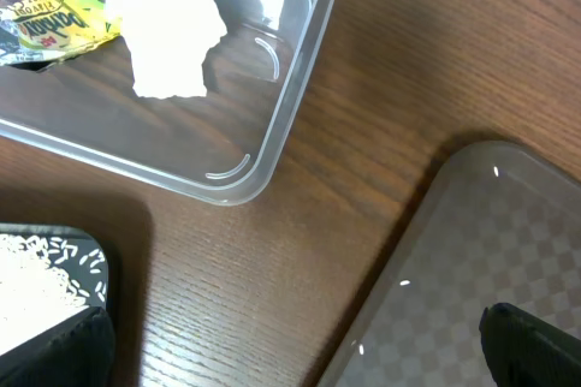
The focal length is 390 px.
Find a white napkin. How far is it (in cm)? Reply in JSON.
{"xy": [160, 0], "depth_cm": 22.0}
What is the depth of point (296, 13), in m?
0.27
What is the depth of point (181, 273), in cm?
24.8
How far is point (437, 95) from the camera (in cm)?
27.6
